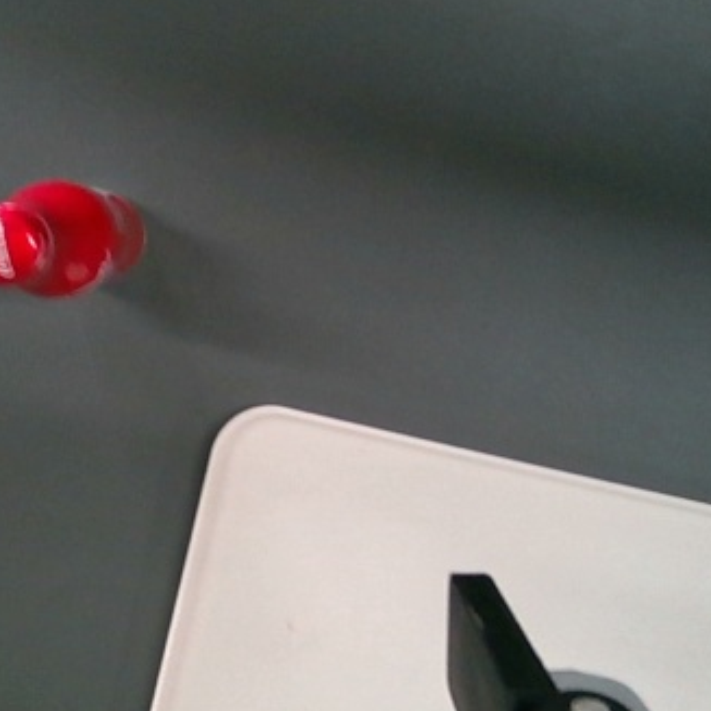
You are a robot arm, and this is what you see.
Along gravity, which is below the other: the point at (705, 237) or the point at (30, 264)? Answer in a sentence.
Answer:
It's the point at (705, 237).
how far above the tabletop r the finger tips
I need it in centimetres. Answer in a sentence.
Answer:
I'd estimate 33.3 cm.
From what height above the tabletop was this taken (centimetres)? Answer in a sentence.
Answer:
It's 48.3 cm up.
